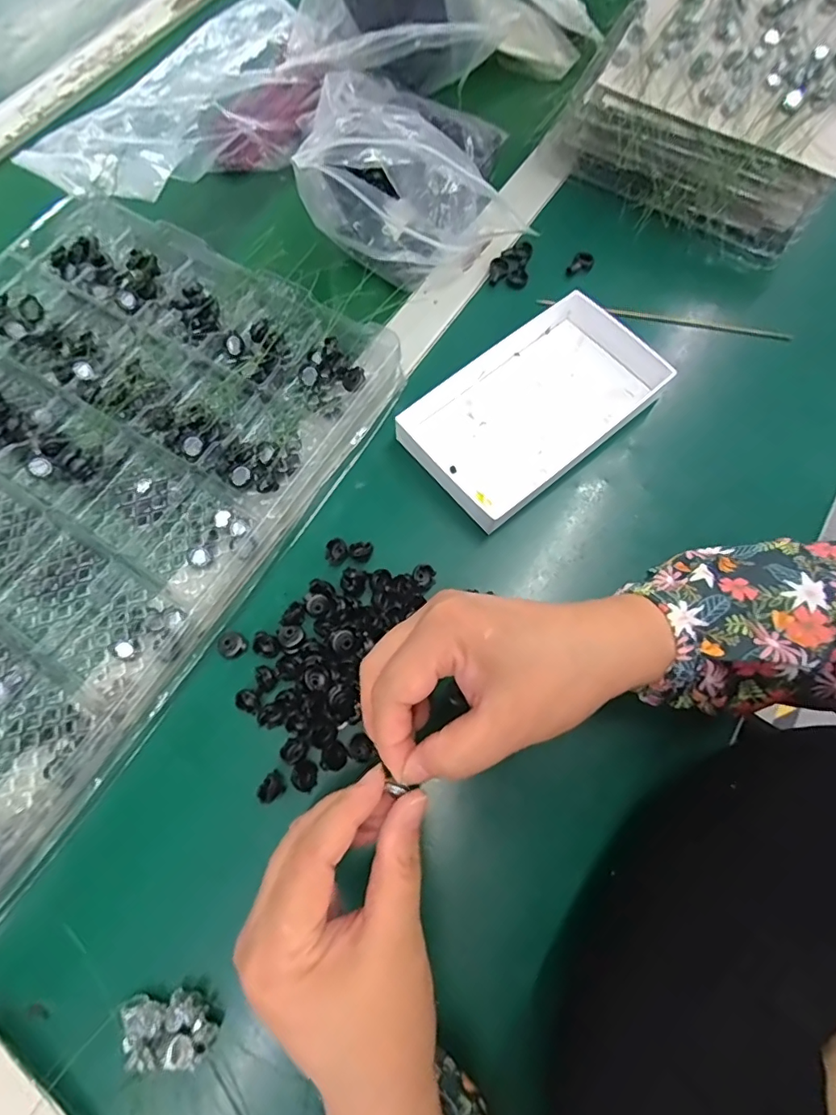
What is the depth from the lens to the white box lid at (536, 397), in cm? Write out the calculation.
Edges: (436, 480), (627, 327)
Physical size parallel to the image plane ≈ 17.6 cm
Size in pixels = √((627 − 436)² + (480 − 327)²) = 245 px
Focal length ≈ 520 px
Distance = focal length × physical size ÷ size in pixels = 520 × 17.6 ÷ 245 = 37.4 cm
